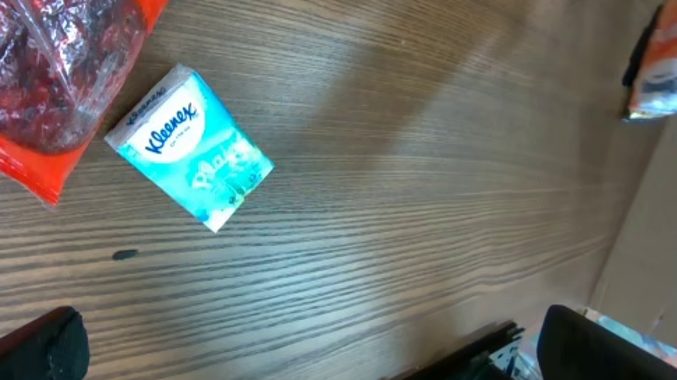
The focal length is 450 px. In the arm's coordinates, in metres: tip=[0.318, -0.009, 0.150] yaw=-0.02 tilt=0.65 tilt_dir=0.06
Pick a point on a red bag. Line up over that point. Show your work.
Red bag: pixel (16, 2)
Spot straight below the gripper: (114, 140)
Gap right in the image ≈ -0.029 m
Gap up in the image ≈ 0.060 m
Image right, in the arm's axes = (cos(yaw), sin(yaw)) = (cos(-0.02), sin(-0.02)) = (1.000, -0.020)
Image up, in the arm's axes = (-sin(yaw), cos(yaw)) = (0.020, 1.000)
Move = gap right × image right + gap up × image up = -0.029 × (1.000, -0.020) + 0.060 × (0.020, 1.000) = (-0.028, 0.061) m
New position = tip + move = (0.318, -0.009) + (-0.028, 0.061) = (0.290, 0.052) m
Distance to move = √((-0.028)² + 0.061²) = 0.067 m
Already lined up (within 0.02 m)? 0.067 ≥ 0.02, so no
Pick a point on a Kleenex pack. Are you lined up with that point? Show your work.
Kleenex pack: pixel (180, 140)
Spot straight below the gripper: (114, 140)
Gap right in the image ≈ 0.026 m
Gap up in the image ≈ -0.002 m
Image right, in the arm's axes = (cos(yaw), sin(yaw)) = (cos(-0.02), sin(-0.02)) = (1.000, -0.020)
Image up, in the arm's axes = (-sin(yaw), cos(yaw)) = (0.020, 1.000)
Move = gap right × image right + gap up × image up = 0.026 × (1.000, -0.020) + (-0.002) × (0.020, 1.000) = (0.026, -0.003) m
New position = tip + move = (0.318, -0.009) + (0.026, -0.003) = (0.344, -0.012) m
Distance to move = √(0.026² + (-0.003)²) = 0.026 m
Lined up (within 0.02 m)? 0.026 ≥ 0.02, so no
